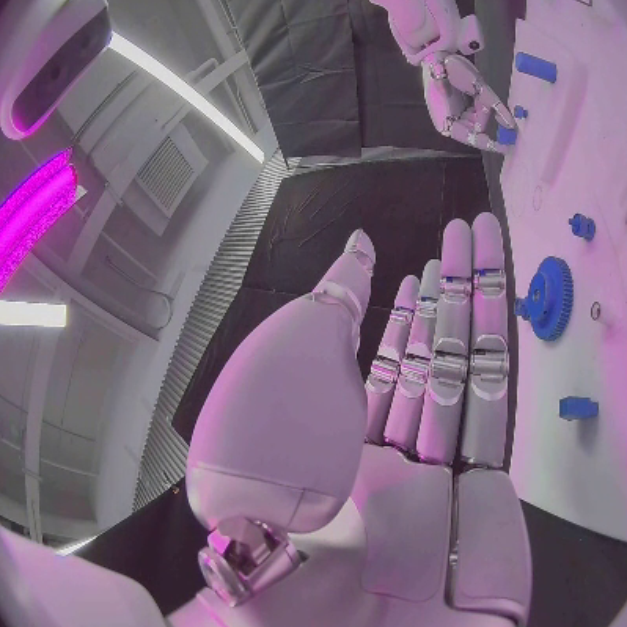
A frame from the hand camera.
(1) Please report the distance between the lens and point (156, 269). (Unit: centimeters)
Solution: 183.3 cm
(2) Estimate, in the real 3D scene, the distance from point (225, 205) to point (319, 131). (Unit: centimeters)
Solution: 141.2 cm
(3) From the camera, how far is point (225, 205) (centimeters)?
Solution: 208.7 cm
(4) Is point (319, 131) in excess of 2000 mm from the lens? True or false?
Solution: false
